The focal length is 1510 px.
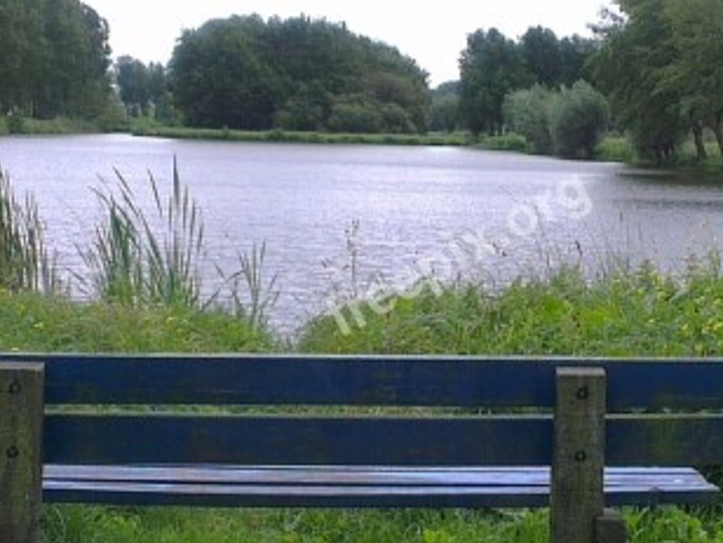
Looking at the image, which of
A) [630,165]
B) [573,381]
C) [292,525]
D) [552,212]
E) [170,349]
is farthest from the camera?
[630,165]

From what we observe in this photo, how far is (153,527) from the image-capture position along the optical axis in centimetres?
559

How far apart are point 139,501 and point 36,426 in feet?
1.44

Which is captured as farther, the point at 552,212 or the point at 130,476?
the point at 552,212

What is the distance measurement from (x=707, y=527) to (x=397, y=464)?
1912mm

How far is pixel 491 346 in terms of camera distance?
8.10m

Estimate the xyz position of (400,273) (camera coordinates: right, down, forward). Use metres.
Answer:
(0.43, 0.03, 16.44)

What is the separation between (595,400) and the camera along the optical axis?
147 inches

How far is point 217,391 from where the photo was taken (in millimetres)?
3786

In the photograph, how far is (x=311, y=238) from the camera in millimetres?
22747

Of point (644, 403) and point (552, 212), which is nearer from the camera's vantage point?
point (644, 403)

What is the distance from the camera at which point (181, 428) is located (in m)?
3.84

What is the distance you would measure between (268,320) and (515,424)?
7.78 metres

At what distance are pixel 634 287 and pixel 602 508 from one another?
5.45 metres

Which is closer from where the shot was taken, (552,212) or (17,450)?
(17,450)

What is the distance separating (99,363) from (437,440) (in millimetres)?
865

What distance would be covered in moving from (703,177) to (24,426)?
194 feet

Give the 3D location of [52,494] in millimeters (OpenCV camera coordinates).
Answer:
(-825, 601, 4141)

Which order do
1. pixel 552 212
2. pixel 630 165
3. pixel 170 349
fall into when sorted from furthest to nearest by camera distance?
pixel 630 165 > pixel 552 212 > pixel 170 349

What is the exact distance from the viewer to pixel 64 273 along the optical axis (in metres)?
13.0

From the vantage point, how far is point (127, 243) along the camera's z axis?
37.6ft

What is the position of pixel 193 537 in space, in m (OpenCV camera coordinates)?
(-0.59, 0.95, 5.42)

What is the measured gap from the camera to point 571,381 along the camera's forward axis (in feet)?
12.3
